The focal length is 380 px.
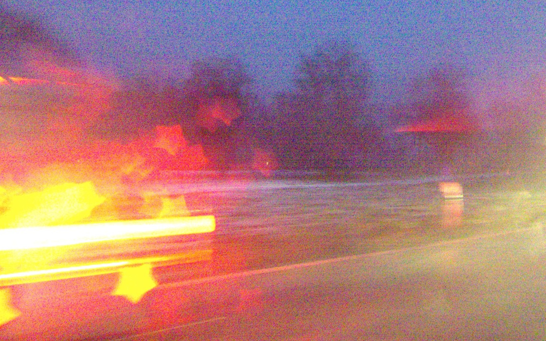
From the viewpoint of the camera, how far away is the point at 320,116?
24389mm

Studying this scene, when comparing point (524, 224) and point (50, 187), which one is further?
point (524, 224)

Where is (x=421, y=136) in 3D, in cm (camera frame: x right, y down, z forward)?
(1601, -356, 3913)

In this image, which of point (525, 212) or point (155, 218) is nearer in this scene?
point (155, 218)

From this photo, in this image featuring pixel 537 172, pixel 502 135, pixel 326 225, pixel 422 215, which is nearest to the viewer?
pixel 326 225

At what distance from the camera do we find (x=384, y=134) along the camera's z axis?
186 ft

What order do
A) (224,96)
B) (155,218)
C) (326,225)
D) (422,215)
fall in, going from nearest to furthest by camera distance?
(155,218)
(224,96)
(326,225)
(422,215)

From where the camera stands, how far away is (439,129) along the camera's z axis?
3288 cm

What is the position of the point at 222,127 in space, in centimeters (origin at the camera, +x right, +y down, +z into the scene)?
(-31, -26, 240)

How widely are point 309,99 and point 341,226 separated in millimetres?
17069

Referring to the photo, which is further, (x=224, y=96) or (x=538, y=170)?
(x=538, y=170)

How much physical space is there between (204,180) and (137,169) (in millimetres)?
385

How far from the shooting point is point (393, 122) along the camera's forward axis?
3617 cm

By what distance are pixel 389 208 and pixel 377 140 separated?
162 feet

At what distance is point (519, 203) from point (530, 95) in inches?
700

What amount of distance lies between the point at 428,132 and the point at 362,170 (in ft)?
46.7

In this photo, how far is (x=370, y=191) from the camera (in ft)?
48.0

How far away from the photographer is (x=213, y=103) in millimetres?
2384

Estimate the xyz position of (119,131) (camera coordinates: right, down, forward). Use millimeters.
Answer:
(-860, -215, 2209)

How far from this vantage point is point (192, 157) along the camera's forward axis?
2363 mm

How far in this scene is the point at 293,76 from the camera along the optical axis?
2674 centimetres

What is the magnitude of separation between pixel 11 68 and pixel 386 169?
27.6m

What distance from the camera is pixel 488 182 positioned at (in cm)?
1857
